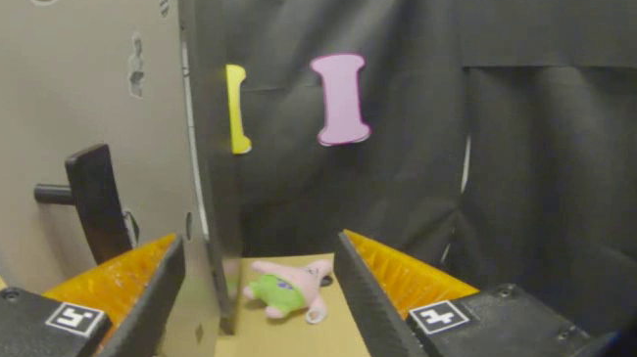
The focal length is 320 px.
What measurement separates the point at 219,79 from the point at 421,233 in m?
0.965

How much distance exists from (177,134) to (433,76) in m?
0.862

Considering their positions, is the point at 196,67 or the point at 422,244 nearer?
the point at 196,67

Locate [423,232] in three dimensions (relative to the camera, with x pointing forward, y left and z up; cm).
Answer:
(114.5, -40.5, -24.9)

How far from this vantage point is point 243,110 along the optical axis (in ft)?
3.043

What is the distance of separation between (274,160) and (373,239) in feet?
1.653

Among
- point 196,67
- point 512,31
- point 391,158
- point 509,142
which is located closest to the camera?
point 196,67

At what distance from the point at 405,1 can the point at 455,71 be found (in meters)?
0.313

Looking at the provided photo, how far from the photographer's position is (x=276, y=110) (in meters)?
0.940

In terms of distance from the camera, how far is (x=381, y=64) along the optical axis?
0.918 meters

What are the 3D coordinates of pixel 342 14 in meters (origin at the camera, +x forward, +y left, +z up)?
(0.851, -0.097, 0.570)

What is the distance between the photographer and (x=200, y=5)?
36.7cm

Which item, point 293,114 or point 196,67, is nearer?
point 196,67

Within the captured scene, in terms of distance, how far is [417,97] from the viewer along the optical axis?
96.4cm

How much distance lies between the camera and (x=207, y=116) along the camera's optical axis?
0.425 m

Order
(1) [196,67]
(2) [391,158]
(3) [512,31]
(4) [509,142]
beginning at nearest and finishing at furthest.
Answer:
(1) [196,67], (3) [512,31], (4) [509,142], (2) [391,158]

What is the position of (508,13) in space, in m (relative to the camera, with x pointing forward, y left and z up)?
(0.650, -0.577, 0.471)

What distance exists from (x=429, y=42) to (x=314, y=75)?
41.4 centimetres

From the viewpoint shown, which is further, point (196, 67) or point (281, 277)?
point (281, 277)

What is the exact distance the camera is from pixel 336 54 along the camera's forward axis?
89.6cm

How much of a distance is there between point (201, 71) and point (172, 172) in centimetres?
17.1

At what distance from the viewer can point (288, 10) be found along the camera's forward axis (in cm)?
83.0

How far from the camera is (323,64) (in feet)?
2.964
